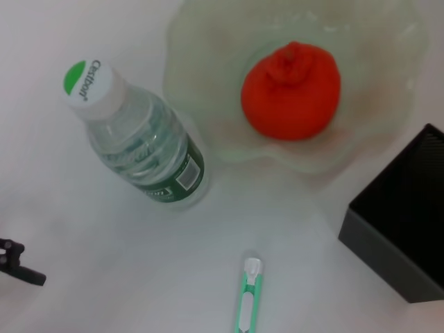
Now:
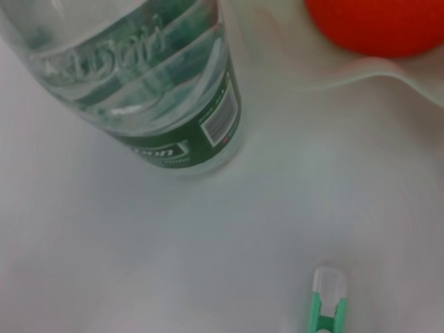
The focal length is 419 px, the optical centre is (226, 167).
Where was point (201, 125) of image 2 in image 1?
[176, 179]
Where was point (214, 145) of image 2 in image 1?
[186, 189]
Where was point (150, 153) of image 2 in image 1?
[152, 193]
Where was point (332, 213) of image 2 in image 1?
[258, 228]
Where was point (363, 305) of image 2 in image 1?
[273, 280]
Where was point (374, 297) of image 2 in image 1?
[280, 276]
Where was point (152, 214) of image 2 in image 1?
[156, 231]
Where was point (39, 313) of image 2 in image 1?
[90, 289]
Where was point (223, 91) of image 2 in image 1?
[186, 162]
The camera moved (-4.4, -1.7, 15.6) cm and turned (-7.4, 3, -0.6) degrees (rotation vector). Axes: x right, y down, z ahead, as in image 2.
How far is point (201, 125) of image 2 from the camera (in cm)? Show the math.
Match in image 1: (176, 179)
Lens distortion: small
With the camera's turn undone = (176, 179) rotated by (7.4, -3, 0.6) degrees = (153, 124)
Parallax in x = 153 - 201 = -48 px
Pixels from centre = 153 - 226 = -73 px
Depth = (focal length × move right - pixels from centre × move ahead) / parallax = (419 × (-4.4) - (-73) × 15.6) / (-48) = (-1843.6 - (-1138.8)) / (-48) = -704.8 / (-48) = 14.7 cm
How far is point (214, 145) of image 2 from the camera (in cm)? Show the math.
Match in image 1: (186, 189)
Lens distortion: small
With the camera's turn undone = (186, 189) rotated by (7.4, -3, 0.6) degrees = (164, 134)
Parallax in x = 164 - 214 = -50 px
Pixels from centre = 164 - 226 = -62 px
Depth = (focal length × move right - pixels from centre × move ahead) / parallax = (419 × (-4.4) - (-62) × 15.6) / (-50) = (-1843.6 - (-967.2)) / (-50) = -876.4 / (-50) = 17.5 cm
